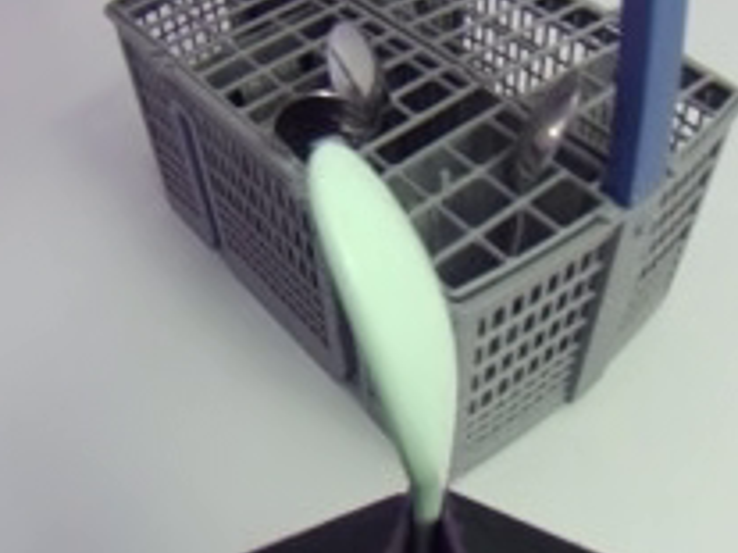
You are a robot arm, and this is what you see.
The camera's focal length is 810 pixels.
| the spot at 55,526 observed depth | 29.9 cm. |
| the spot at 151,394 depth | 33.7 cm. |
| nearer of the spot at 194,326 and the spot at 465,465 | The spot at 465,465. |
| 3D dist the spot at 465,465 to the spot at 639,522 | 7.2 cm. |
| farther of the spot at 504,269 and the spot at 639,522 | The spot at 639,522. |
| lens-to-spot at 219,501 distance | 30.5 cm. |
